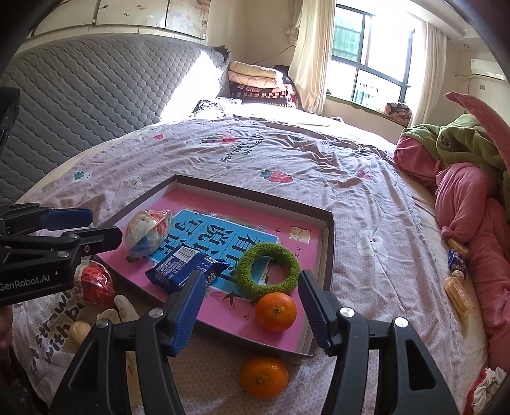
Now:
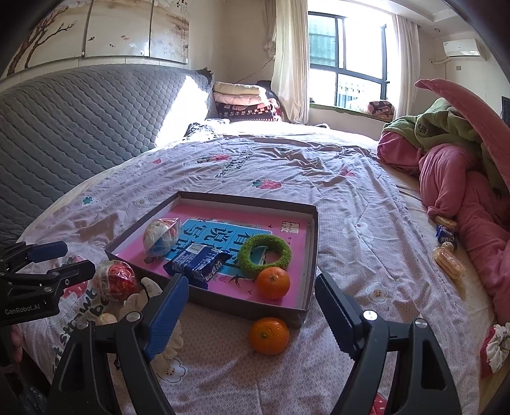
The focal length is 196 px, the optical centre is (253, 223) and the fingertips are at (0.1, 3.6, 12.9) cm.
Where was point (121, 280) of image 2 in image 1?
[95, 288]
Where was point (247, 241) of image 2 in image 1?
[249, 250]
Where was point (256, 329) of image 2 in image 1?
[251, 372]
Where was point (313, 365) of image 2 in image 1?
[309, 409]
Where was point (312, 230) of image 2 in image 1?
[325, 241]
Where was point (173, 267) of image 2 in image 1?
[157, 277]
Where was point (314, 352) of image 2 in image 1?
[312, 394]
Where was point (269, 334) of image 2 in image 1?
[266, 380]
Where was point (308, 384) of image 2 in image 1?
out of view
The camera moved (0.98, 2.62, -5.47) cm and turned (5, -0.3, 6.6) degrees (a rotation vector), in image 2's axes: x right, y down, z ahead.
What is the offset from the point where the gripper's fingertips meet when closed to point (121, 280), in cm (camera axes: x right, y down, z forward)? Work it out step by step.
Match in image 1: (95, 288)
Lens distortion: too large to triangulate
Estimated depth ≈ 19.1 cm
Right of the camera ≈ -16.0 cm
Down from the camera ≈ 6.9 cm
Offset = (right, down, depth) - fingertips = (-16.0, 6.9, 19.1) - (0.1, 3.6, 12.9) = (-16.1, 3.3, 6.2) cm
Between the fingers? no
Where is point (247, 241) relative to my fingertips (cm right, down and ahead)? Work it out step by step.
Match in image 1: (249, 250)
Lens distortion: small
Without the rotation = (249, 250) rotated by (-5, 0.3, -6.6) degrees = (254, 268)
Parallax in y = 268 - 241 = 27 px
Pixels from centre = 268 - 223 = 45 px
Depth = (focal length * move down - pixels from centre * move ahead) / parallax = (196 * 2.62 - 45 * (-5.47)) / 27 = (513.52 - (-246.15)) / 27 = 759.67 / 27 = 28.1 cm
Right of the camera = (x - centre x) * depth / focal length = (247 - 253) * 28.1 / 196 = -0.9 cm
Down from the camera = (y - centre y) * depth / focal length = (241 - 223) * 28.1 / 196 = 2.6 cm
Offset = (right, down, depth) - fingertips = (-0.9, 2.6, 28.1) - (0.1, 3.6, 12.9) = (-1.0, -1.0, 15.2) cm
Between the fingers? no
